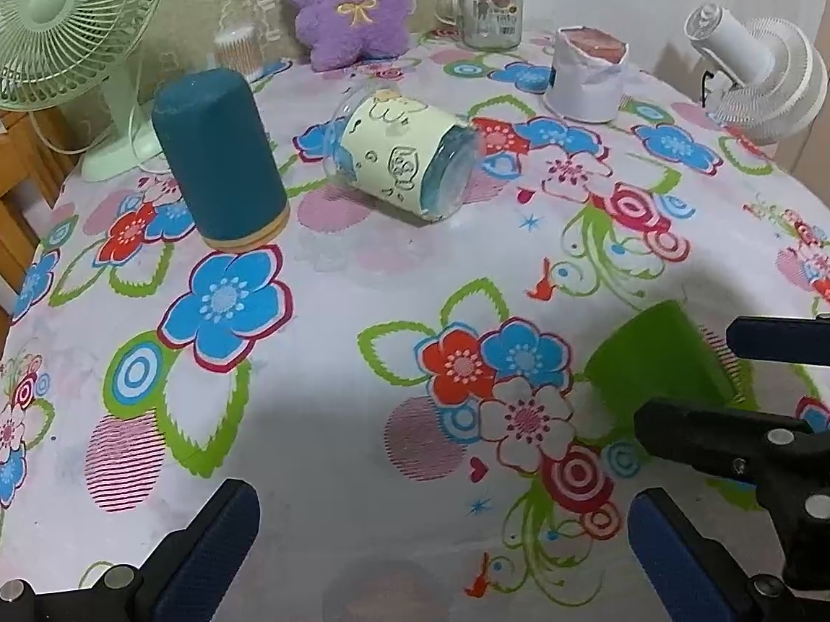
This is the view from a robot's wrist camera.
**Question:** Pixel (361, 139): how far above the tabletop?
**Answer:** It's 2 inches up.

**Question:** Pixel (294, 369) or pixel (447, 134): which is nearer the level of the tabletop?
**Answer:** It's pixel (294, 369).

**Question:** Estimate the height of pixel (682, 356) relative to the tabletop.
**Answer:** Its height is 2 inches.

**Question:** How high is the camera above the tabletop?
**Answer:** The camera is at 7 inches.

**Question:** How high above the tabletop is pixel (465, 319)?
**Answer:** It's 0 inches up.

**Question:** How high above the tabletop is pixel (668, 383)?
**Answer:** It's 2 inches up.

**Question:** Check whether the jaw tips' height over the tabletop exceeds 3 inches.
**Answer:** no

